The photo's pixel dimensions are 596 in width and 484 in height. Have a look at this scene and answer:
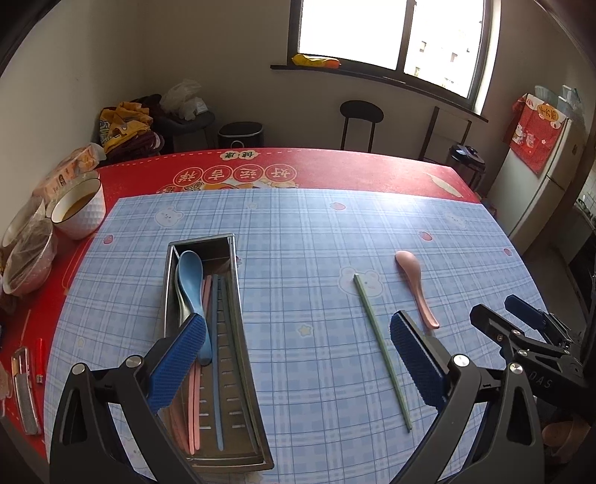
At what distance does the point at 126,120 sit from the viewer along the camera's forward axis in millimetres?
659

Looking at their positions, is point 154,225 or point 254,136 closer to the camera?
point 154,225

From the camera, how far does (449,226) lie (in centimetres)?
41.8

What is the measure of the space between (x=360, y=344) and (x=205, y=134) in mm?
1275

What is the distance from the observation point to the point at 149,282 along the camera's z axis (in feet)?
0.94

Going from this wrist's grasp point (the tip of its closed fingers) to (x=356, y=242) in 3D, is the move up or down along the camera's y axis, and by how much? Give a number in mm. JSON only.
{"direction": "up", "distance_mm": 43}

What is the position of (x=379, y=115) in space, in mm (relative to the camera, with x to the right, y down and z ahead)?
(456, -722, 1050)

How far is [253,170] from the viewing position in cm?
50.1

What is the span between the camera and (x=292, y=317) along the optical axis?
0.896 ft

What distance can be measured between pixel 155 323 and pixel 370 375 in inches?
10.82

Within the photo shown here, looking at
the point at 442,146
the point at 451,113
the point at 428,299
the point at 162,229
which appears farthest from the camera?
the point at 442,146

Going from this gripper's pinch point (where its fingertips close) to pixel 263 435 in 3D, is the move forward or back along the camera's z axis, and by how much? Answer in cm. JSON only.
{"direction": "forward", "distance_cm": 1.9}

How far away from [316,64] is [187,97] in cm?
67.1

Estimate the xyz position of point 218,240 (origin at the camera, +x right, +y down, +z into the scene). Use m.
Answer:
(-0.106, -0.009, 0.300)

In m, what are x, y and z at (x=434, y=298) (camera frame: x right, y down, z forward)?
(0.211, 0.078, 0.298)

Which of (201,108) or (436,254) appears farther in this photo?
(201,108)

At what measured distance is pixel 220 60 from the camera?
2.775ft

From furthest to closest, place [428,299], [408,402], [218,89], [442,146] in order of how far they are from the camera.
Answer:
[442,146], [218,89], [428,299], [408,402]

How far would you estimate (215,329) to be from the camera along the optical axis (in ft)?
0.82

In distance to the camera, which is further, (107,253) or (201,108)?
(201,108)

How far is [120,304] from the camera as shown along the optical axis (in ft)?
0.83

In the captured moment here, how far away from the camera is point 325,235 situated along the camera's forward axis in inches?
14.65

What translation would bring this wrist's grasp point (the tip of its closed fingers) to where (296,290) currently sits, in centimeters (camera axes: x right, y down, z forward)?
(0.0, 2.2, 17.0)

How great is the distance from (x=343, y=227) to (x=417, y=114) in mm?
1288

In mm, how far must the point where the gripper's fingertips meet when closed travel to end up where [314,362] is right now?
144

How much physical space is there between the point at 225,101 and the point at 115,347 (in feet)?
4.07

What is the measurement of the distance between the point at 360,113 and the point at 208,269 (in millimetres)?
1175
